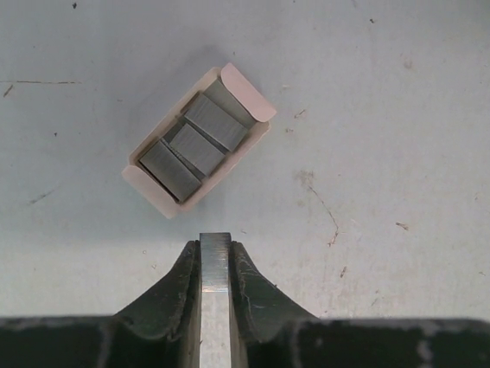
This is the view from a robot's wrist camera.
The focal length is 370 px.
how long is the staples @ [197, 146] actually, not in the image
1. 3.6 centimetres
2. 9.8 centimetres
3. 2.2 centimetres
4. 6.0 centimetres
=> 3
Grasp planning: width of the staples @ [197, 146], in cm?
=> 1.3 centimetres
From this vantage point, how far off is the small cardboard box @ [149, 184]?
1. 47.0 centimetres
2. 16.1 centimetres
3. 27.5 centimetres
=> 2
